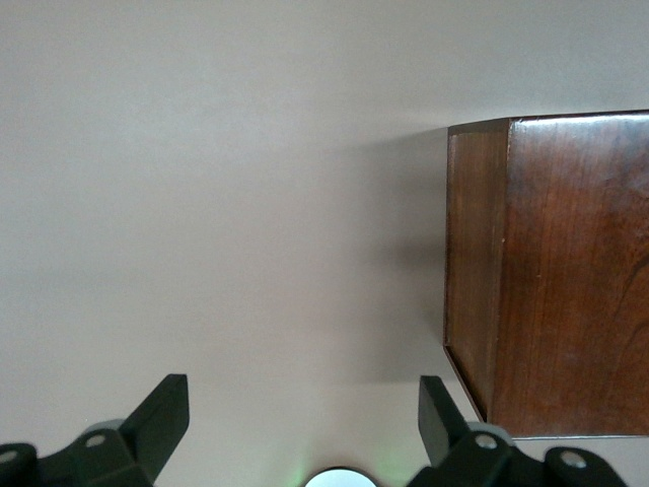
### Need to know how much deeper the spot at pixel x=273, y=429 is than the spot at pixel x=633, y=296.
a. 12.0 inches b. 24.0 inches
a

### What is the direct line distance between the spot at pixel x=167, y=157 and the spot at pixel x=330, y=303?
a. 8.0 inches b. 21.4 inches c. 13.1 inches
c

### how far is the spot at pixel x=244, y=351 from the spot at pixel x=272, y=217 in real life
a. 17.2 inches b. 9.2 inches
b

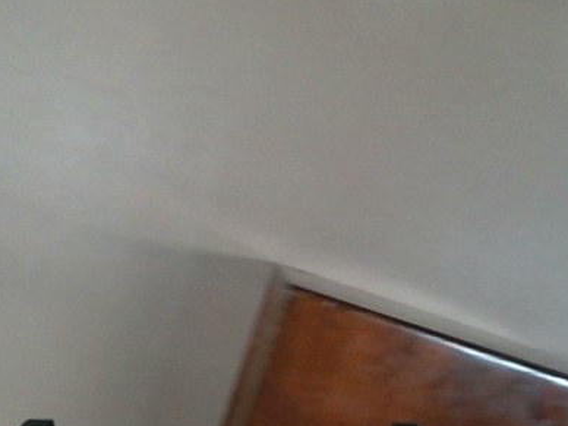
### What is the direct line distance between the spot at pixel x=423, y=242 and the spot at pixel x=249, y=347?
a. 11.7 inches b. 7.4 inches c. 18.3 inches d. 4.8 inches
b

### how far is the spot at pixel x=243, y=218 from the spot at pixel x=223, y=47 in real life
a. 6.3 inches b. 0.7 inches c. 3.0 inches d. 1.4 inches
a

